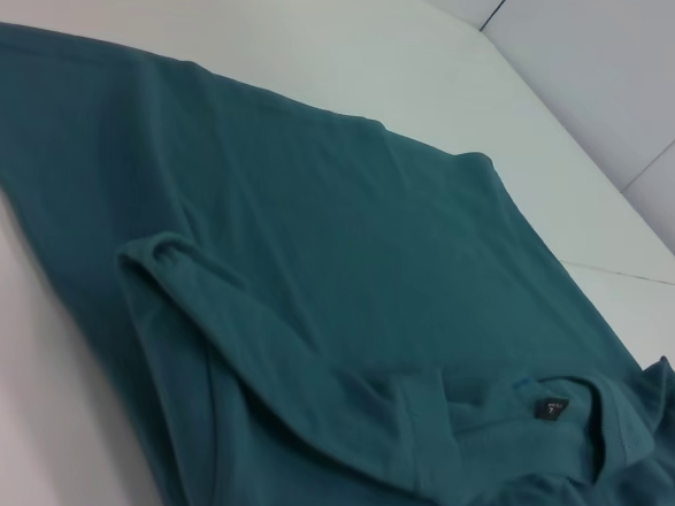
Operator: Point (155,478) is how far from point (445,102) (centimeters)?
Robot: ~64.3 centimeters
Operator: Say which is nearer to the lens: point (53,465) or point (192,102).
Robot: Point (53,465)
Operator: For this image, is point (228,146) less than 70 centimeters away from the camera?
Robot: Yes
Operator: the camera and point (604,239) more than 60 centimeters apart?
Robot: Yes
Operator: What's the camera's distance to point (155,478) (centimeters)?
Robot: ~26.3 centimeters
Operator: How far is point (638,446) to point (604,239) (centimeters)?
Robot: ~40.8 centimeters
